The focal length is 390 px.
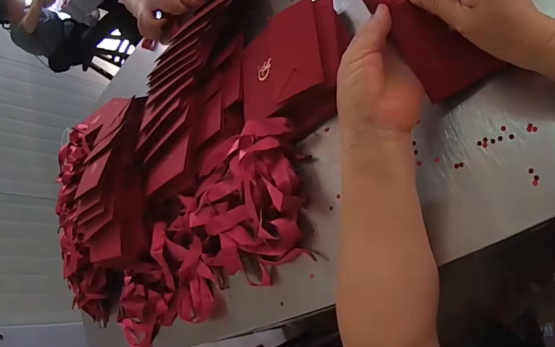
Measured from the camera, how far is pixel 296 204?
0.449 metres

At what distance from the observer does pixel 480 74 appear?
0.318 m

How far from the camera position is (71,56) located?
1.897 metres

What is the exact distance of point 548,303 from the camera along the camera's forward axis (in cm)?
82.7

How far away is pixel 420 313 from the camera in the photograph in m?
0.318

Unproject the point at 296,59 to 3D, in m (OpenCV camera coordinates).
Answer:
(0.019, -0.133, 0.445)

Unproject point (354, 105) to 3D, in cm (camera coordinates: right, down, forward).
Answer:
(6.1, -5.6, 30.9)

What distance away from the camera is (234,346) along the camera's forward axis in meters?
1.512

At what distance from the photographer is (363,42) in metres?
0.307

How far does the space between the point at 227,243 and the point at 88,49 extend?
6.604 feet

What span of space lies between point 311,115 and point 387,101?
0.160 meters

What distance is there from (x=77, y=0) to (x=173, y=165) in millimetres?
1504

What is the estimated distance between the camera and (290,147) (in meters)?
0.470

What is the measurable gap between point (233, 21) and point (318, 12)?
0.182 m

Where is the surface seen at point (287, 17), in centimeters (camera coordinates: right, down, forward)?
(0.6, -20.3, 48.3)

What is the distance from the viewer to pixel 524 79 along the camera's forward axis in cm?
30.1
